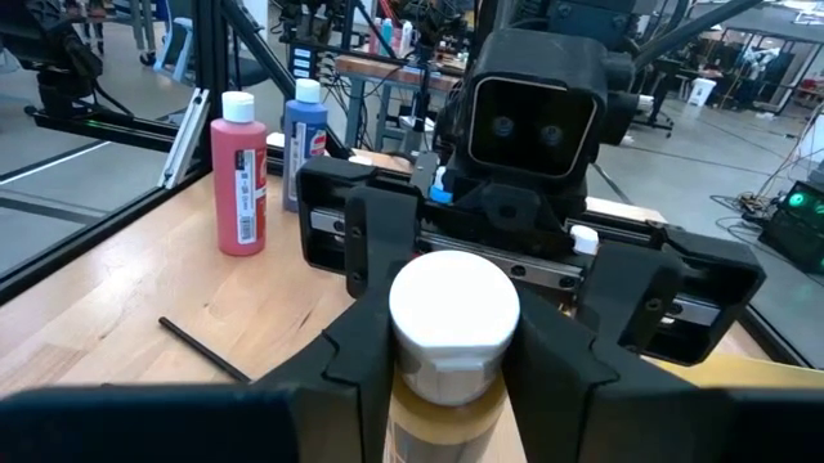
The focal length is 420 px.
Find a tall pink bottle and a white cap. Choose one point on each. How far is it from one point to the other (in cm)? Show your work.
Tall pink bottle: at (238, 133), depth ~ 37.7 cm
White cap: at (453, 295), depth ~ 8.9 cm
Difference across the image ~ 19.3 cm
Depth difference = 37.7 - 8.9 = 28.8 cm
Total distance = sqrt(difference across the image**2 + depth difference**2) = sqrt(19.3**2 + 28.8**2) = 34.7 cm
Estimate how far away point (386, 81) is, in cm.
176.9
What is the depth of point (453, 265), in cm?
9.5
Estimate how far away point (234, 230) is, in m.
0.423
